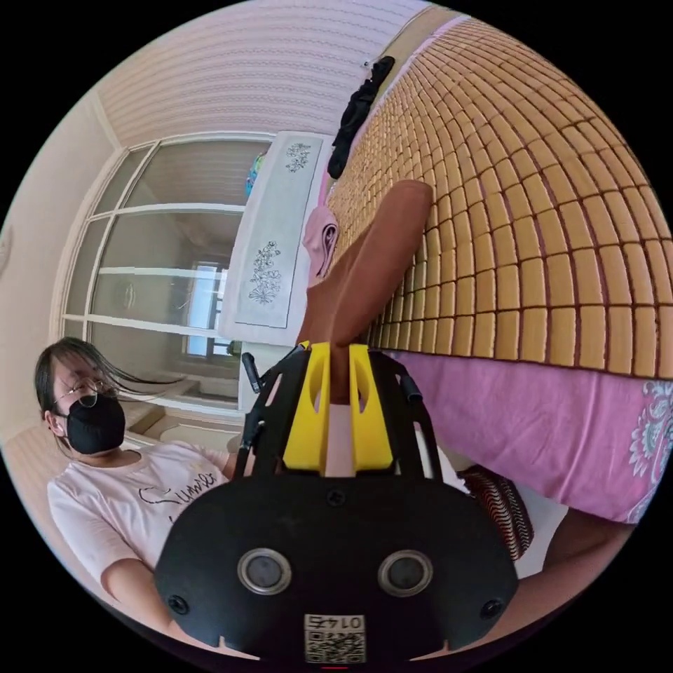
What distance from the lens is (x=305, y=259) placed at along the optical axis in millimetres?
1226

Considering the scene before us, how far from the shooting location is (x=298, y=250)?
121.2cm

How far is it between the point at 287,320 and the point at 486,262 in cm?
119.3

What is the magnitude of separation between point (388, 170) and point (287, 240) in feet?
3.31

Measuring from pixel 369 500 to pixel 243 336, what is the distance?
4.274 ft

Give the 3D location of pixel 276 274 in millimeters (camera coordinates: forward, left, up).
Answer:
(1196, 397, 450)

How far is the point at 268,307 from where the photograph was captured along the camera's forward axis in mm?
1206

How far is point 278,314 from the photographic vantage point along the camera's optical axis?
48.20 inches

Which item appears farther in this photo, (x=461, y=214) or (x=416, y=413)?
(x=461, y=214)

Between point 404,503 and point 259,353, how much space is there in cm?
141.8

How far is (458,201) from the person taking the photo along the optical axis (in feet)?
0.56

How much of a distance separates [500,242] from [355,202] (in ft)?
1.76

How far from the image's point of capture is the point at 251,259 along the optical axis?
1145mm

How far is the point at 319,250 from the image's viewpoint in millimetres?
770

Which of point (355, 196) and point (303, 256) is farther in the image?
point (303, 256)

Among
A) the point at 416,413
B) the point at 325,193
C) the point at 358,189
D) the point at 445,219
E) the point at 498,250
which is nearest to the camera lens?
the point at 416,413

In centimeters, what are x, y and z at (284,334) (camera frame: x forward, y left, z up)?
(124.3, 34.1, 6.2)

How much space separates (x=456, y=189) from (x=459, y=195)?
0.52 inches

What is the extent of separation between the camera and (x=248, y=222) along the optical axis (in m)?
1.10

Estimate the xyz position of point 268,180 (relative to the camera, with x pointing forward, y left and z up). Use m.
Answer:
(1.088, 0.501, 1.188)

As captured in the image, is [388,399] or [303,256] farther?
[303,256]

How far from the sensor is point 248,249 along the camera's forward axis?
1.13 meters

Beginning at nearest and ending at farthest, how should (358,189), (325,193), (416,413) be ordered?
1. (416,413)
2. (358,189)
3. (325,193)
